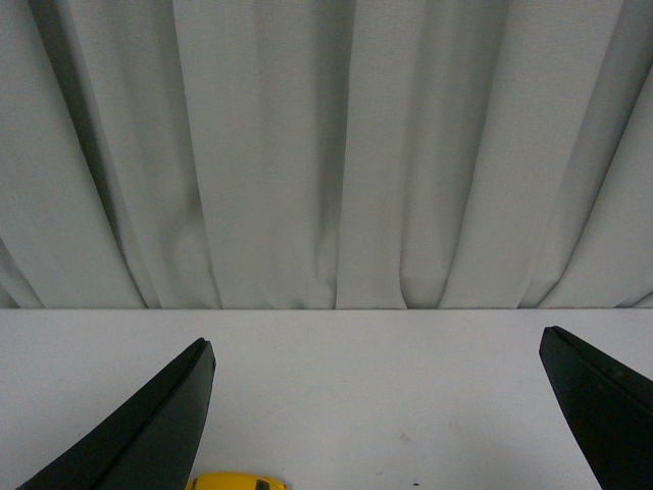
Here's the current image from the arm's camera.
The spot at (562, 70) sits 317 millimeters from the camera.
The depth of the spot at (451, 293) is 480 millimeters.
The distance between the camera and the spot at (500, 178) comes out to 371 millimeters.
